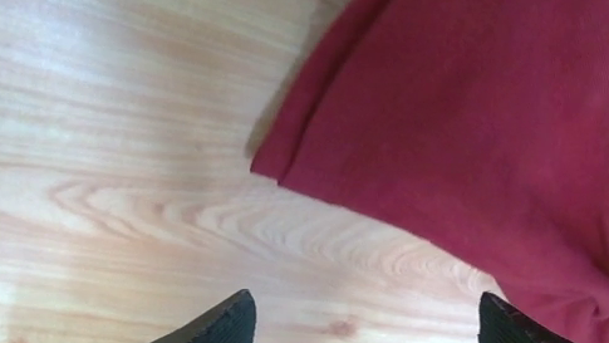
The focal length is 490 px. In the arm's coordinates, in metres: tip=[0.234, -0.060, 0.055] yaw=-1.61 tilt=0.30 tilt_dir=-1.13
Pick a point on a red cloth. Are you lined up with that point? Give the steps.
Red cloth: pixel (534, 101)
Spot straight below the gripper: (332, 208)
Error right in the image ≈ 0.074 m
Error up in the image ≈ 0.036 m
Image right, in the arm's axes = (cos(yaw), sin(yaw)) = (cos(-1.61), sin(-1.61)) = (-0.039, -0.999)
Image up, in the arm's axes = (-sin(yaw), cos(yaw)) = (0.999, -0.039)
Move = error right × image right + error up × image up = 0.074 × (-0.039, -0.999) + 0.036 × (0.999, -0.039) = (0.033, -0.075) m
New position = tip + move = (0.234, -0.060) + (0.033, -0.075) = (0.267, -0.135) m
Length of the move = √(0.033² + (-0.075)²) = 0.082 m
Lined up (within 0.02 m)? 0.082 ≥ 0.02, so no
